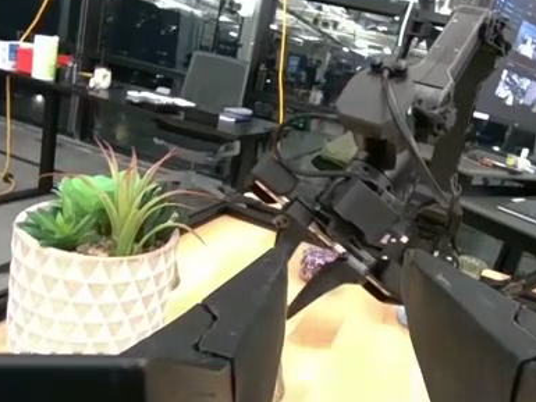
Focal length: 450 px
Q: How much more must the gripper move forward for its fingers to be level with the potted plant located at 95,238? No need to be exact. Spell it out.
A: twenty-three centimetres
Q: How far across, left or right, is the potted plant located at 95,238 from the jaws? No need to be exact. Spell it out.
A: left by eighteen centimetres
